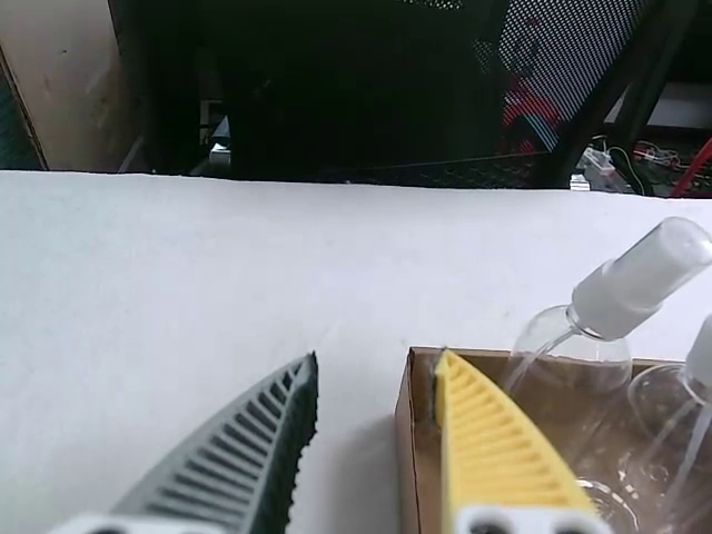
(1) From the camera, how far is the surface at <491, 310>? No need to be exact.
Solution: Roughly 30 cm from the viewpoint.
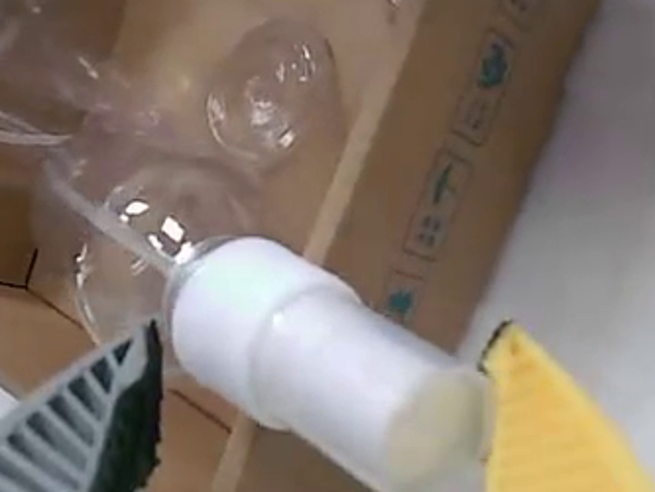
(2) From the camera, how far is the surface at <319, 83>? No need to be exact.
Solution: Roughly 20 cm from the viewpoint.
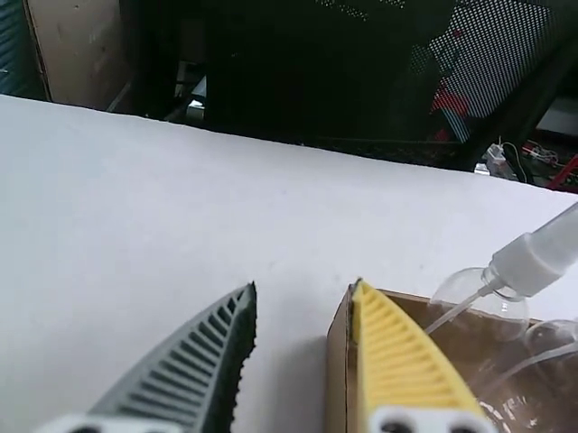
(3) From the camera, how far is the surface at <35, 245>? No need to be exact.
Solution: Roughly 23 cm from the viewpoint.
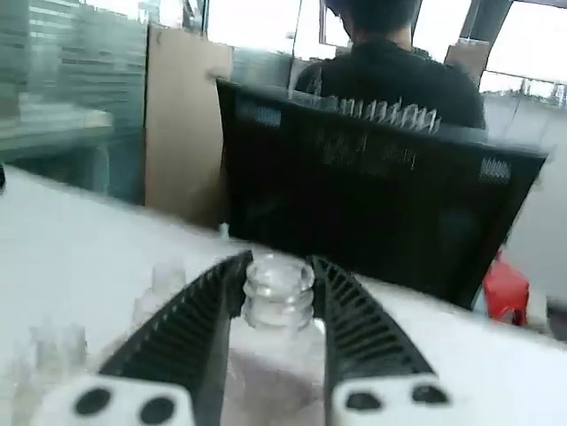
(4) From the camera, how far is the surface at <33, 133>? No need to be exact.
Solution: Roughly 100 cm from the viewpoint.
